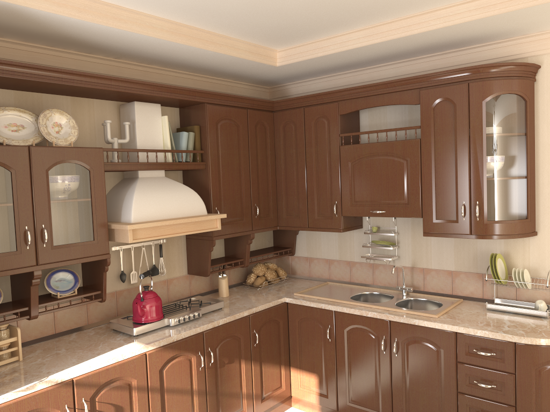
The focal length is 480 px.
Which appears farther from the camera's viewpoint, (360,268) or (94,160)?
(360,268)

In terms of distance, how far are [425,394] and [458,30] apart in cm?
213

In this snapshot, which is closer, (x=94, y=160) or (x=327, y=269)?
(x=94, y=160)

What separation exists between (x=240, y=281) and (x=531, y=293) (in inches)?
83.5

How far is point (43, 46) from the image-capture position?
267cm

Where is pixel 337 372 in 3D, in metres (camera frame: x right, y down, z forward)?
(0.42, 1.13, 3.24)

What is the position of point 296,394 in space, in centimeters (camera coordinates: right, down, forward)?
(15, 137, 347)

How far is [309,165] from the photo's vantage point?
3.61 metres

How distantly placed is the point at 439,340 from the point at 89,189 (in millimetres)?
2155

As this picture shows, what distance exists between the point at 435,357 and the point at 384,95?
1683 mm

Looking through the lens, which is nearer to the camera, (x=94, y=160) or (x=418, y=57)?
(x=94, y=160)

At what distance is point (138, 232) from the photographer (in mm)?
2718

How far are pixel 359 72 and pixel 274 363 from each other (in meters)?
2.23

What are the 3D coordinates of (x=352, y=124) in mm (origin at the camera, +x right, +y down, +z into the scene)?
(581, -613, 3567)

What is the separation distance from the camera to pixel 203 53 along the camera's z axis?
297cm

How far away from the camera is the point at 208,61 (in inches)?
125

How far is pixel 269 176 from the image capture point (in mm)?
3768

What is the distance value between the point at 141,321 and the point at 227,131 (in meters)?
1.44

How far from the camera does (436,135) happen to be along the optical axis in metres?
2.98

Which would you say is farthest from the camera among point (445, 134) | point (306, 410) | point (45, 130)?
point (306, 410)

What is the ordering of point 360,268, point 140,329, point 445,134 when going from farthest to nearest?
point 360,268 > point 445,134 > point 140,329

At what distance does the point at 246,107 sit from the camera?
3555 mm

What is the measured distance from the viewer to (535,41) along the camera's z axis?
2.84 meters
